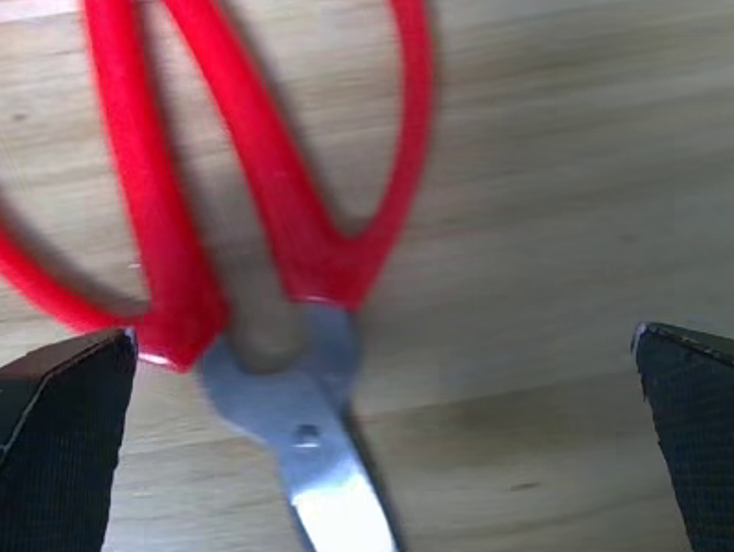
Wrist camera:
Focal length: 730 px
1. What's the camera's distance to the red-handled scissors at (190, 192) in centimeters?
14.0 centimeters.
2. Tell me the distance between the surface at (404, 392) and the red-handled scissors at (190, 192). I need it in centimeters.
5.6 centimeters.
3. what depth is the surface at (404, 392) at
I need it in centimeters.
13.8 centimeters.
